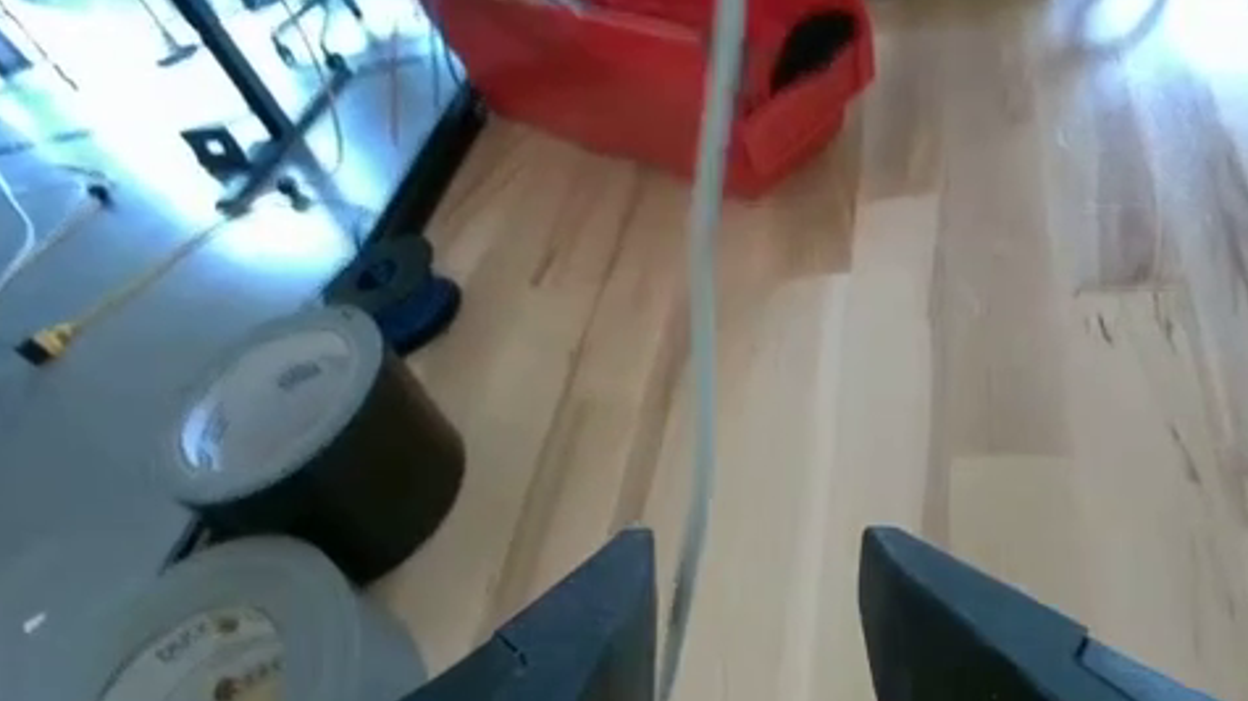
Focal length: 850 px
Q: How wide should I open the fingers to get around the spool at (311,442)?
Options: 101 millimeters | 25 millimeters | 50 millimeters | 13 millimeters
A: 101 millimeters
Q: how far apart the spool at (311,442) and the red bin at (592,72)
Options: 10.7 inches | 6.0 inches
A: 10.7 inches
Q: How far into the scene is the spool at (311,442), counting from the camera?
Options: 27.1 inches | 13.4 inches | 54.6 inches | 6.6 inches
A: 13.4 inches
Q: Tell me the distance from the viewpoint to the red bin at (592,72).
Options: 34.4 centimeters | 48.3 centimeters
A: 48.3 centimeters
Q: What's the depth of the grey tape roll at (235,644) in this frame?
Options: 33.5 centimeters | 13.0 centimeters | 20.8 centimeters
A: 33.5 centimeters
